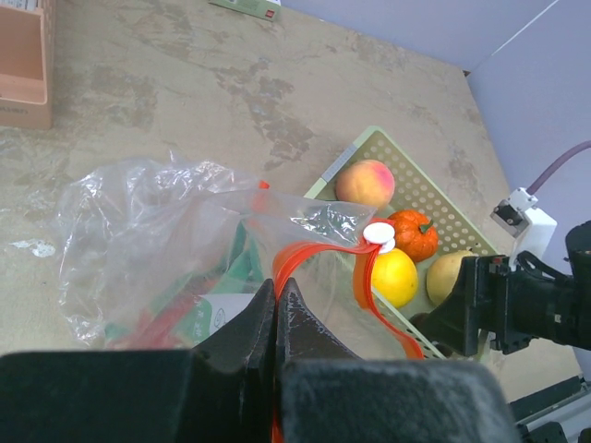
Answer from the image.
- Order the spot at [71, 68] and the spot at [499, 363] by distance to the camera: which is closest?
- The spot at [71, 68].
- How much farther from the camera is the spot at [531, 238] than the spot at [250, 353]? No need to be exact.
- About 0.28 metres.
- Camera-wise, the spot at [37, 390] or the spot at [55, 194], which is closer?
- The spot at [37, 390].
